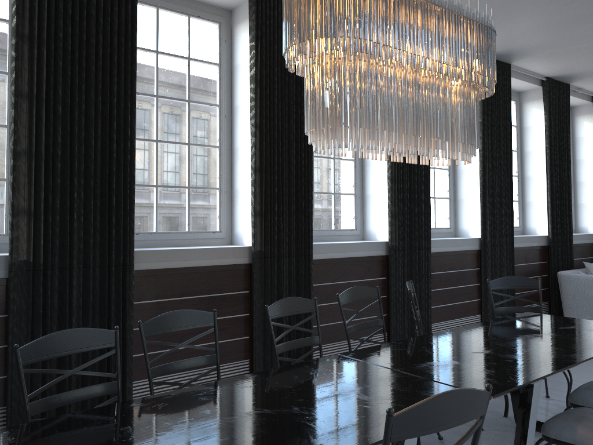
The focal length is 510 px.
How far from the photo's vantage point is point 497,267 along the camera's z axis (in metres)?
5.91

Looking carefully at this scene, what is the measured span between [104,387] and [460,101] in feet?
6.69

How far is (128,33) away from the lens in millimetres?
3379

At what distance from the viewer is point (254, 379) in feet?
7.43

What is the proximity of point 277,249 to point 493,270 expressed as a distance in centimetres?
303

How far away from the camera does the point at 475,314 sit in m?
5.74

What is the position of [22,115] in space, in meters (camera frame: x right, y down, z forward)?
(-1.60, -0.51, 3.00)

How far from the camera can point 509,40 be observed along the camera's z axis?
17.8 feet

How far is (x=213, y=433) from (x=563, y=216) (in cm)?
651

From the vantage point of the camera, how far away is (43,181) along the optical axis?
3027 millimetres

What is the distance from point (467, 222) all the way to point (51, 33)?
472 cm

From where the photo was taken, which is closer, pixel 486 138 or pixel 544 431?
pixel 544 431

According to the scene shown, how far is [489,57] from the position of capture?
250cm

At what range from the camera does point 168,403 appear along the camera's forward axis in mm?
1962

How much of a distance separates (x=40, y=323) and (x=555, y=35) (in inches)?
210

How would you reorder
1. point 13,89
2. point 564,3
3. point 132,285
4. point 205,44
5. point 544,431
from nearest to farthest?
point 544,431, point 13,89, point 132,285, point 205,44, point 564,3

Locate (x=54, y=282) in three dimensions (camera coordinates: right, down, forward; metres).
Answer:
(-1.44, 0.48, 3.05)

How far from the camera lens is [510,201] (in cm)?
617

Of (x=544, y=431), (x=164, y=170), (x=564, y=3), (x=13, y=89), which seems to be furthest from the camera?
(x=564, y=3)

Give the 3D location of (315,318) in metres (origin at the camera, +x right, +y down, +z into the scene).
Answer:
(0.16, 0.99, 4.35)

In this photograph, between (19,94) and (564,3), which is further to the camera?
(564,3)

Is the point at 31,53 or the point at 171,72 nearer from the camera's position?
the point at 31,53

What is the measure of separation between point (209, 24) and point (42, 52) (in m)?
1.55
